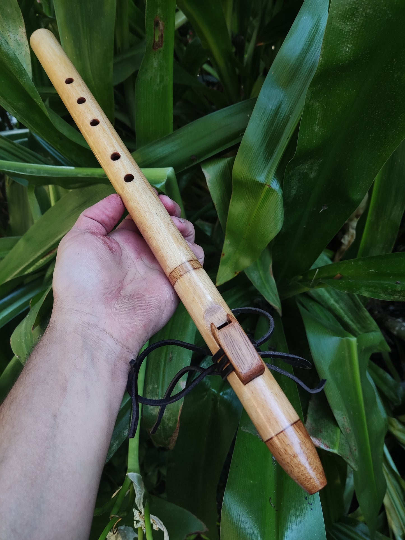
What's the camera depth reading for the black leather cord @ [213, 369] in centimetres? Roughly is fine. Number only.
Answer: 28
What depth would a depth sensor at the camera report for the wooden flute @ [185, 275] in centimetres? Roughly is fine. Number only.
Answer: 30
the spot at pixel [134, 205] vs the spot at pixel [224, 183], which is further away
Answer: spot at pixel [224, 183]
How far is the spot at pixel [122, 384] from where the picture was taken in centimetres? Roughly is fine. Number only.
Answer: 32
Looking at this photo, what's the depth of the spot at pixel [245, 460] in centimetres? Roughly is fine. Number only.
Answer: 33
